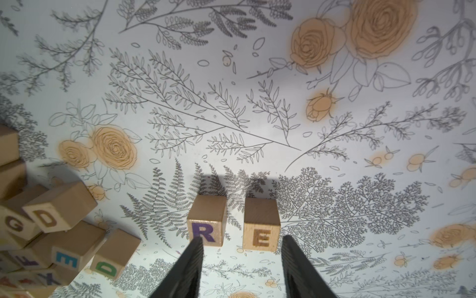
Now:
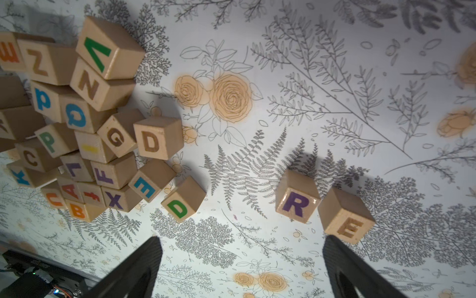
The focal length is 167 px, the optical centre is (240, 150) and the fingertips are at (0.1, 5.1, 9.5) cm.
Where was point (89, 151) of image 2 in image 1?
[1, 243]
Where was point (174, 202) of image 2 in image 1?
[100, 264]
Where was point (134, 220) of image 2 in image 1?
[92, 284]
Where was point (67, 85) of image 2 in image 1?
out of view
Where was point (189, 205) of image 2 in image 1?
[114, 262]
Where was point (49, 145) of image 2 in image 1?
out of view
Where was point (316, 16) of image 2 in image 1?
[146, 52]
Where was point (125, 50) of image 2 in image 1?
out of view
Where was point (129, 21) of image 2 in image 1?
out of view
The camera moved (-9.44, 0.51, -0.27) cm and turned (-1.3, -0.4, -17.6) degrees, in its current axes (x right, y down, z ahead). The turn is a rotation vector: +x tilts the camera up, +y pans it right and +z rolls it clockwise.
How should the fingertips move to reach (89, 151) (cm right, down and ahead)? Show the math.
Same point in image 1: (1, 243)
Lens distortion: small
Without the rotation = (1, 243) rotated by (1.3, 0.4, 17.6) degrees = (-10, 163)
Disparity in x = -10 - 89 = -99 px
Pixels from centre = -10 - 240 = -250 px
Depth = (focal length · move right - pixels from centre · move ahead) / disparity = (167 · (-9.44) - (-250) · (-0.27)) / (-99) = (-1576.48 - 67.5) / (-99) = -1643.98 / (-99) = 16.6 cm
Right of the camera = (x - centre x) · depth / focal length = (89 - 240) · 16.6 / 167 = -15.0 cm
Down from the camera = (y - centre y) · depth / focal length = (151 - 150) · 16.6 / 167 = 0.1 cm
Offset = (right, down, depth) - fingertips = (-15.0, 0.1, 16.6) - (0.1, 5.1, 9.5) = (-15.1, -5.0, 7.1) cm
Is that point where the fingertips would close? no
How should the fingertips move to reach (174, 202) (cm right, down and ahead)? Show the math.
Same point in image 1: (100, 264)
Lens distortion: small
Without the rotation = (100, 264) rotated by (1.3, 0.4, 17.6) degrees = (77, 212)
Disparity in x = 77 - 174 = -97 px
Pixels from centre = 77 - 240 = -163 px
Depth = (focal length · move right - pixels from centre · move ahead) / disparity = (167 · (-9.44) - (-163) · (-0.27)) / (-97) = (-1576.48 - 44.01) / (-97) = -1620.49 / (-97) = 16.7 cm
Right of the camera ≈ -6.6 cm
Down from the camera ≈ 4.9 cm
Offset = (right, down, depth) - fingertips = (-6.6, 4.9, 16.7) - (0.1, 5.1, 9.5) = (-6.7, -0.2, 7.2) cm
Is that point where the fingertips would close? no
